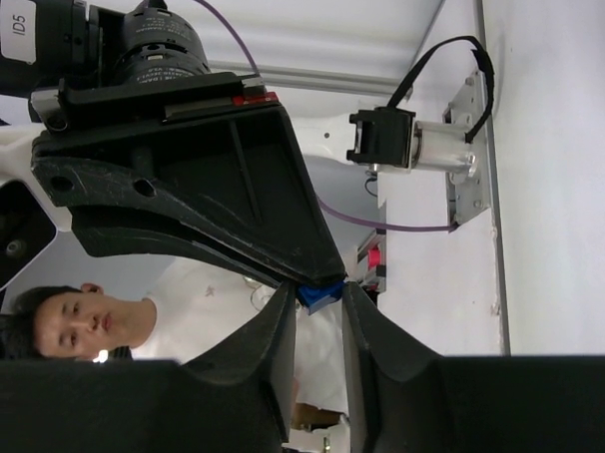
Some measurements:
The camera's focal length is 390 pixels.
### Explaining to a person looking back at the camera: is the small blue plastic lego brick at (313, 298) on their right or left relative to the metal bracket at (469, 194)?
Right.

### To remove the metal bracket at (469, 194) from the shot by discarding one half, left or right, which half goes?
Right.

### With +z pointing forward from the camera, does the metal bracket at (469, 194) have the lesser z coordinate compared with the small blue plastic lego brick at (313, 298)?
No.

